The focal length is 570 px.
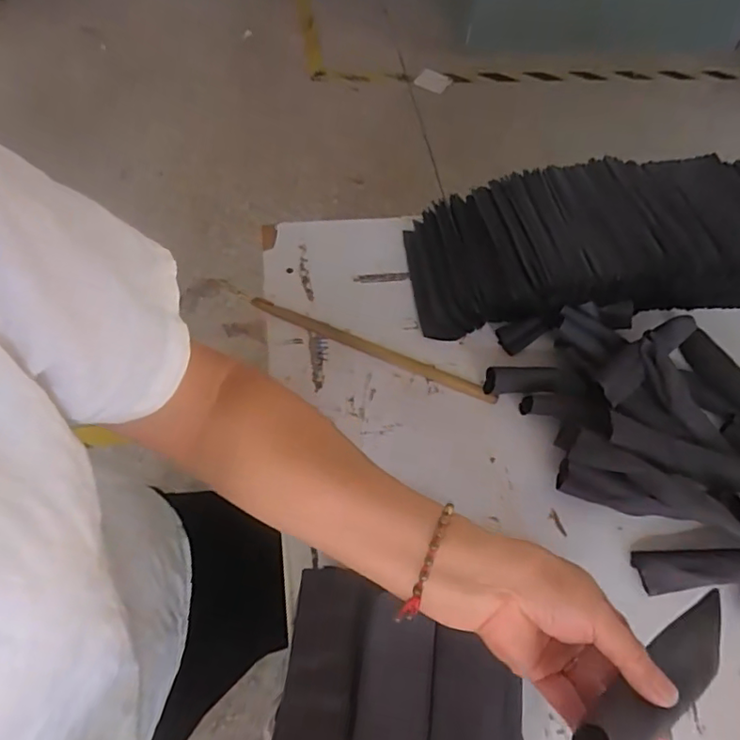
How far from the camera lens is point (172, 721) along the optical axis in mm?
536

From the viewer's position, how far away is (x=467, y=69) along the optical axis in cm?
217.6

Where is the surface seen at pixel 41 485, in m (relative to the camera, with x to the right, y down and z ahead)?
(-0.144, 0.050, 0.253)

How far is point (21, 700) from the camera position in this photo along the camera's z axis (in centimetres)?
23.9

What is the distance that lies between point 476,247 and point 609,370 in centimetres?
18.4

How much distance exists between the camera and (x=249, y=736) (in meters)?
1.074

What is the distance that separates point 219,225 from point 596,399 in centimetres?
141.8

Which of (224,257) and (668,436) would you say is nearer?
(668,436)

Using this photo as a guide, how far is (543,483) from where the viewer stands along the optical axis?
53.0cm

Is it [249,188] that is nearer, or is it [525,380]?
[525,380]

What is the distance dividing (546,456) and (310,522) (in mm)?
278

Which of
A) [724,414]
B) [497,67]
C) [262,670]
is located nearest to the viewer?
[724,414]

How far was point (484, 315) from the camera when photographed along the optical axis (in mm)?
594

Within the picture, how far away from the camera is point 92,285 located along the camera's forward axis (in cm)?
28.0

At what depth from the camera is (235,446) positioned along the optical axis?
36.6cm

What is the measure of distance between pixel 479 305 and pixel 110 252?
1.240 feet

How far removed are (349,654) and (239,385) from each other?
19.7cm

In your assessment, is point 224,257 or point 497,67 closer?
point 224,257

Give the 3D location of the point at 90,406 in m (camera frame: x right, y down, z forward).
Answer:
(-0.143, 0.018, 0.293)

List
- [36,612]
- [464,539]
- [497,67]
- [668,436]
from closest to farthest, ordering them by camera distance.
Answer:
[36,612]
[464,539]
[668,436]
[497,67]

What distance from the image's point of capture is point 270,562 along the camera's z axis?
0.600 metres

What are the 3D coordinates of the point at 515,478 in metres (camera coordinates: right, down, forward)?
(0.137, 0.101, 0.533)

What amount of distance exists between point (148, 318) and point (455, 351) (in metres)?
0.349
